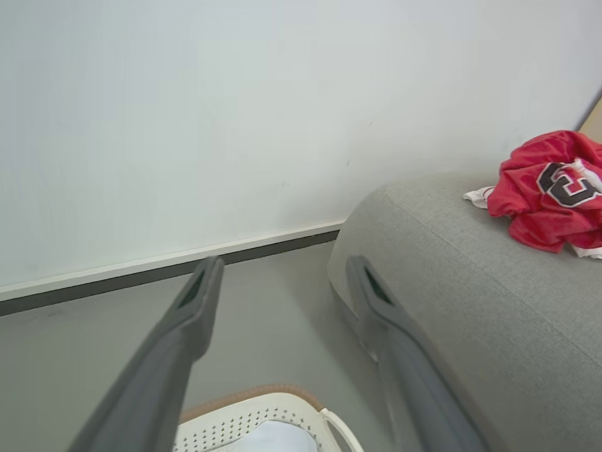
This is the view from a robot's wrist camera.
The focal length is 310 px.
Report the depth value at the surface at (220, 420). Reply in plain English.
Depth: 39.4 cm.
which one is more distant the surface at (469, 95) or the surface at (180, 258)
Reply in plain English.
It's the surface at (469, 95).
Report the point-to-point distance between the surface at (220, 420) and the surface at (142, 263). Reply in plain English.
Close to 39.0 cm.
What's the z-distance of the surface at (353, 419) from the camera? Reply in plain English.
Approximately 54.0 cm.
